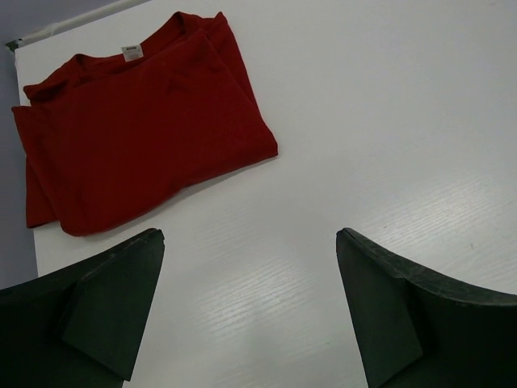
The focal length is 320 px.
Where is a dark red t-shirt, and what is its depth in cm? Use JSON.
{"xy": [119, 133], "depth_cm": 36.8}
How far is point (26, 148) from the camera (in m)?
0.35
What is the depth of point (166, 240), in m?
0.34
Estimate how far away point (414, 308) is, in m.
0.07
